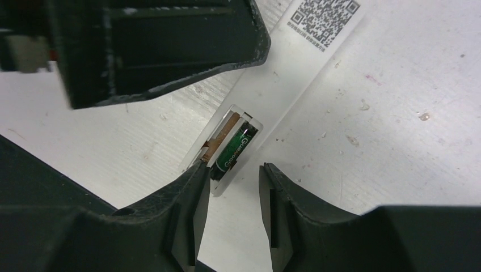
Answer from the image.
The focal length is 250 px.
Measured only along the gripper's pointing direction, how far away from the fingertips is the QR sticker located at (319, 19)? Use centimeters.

4.7 centimetres.

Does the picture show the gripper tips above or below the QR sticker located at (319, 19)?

Below.

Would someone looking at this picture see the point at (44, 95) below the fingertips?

No.

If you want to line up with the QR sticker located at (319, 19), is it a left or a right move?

Right.

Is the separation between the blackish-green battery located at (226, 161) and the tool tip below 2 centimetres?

Yes.

